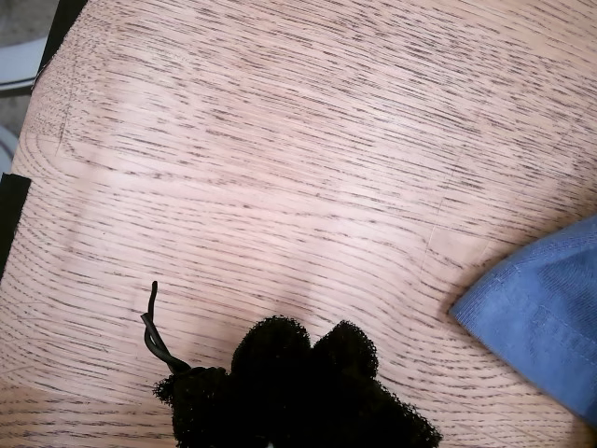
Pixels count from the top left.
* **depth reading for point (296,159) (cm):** 12.3
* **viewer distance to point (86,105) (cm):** 11.6
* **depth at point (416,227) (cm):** 12.6
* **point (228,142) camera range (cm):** 12.0
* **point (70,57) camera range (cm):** 11.7
